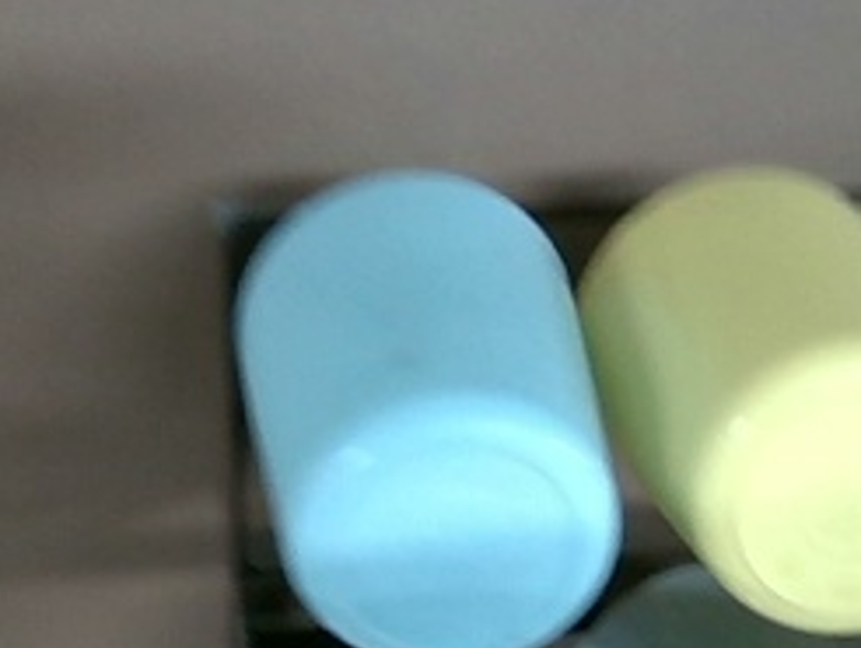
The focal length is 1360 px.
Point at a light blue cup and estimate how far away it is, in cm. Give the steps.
Location: (414, 366)
Edges: (259, 462), (589, 383)
Apparent size = √((589 - 259)² + (462 - 383)²) = 339 px
Actual size ≈ 5.9 cm
Depth = focal length · actual size / apparent size = 1360 · 5.9 / 339 = 23.7 cm
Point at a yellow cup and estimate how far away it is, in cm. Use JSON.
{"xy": [803, 415], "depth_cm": 22.2}
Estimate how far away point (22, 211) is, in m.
0.37
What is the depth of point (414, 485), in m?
0.22
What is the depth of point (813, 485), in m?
0.23
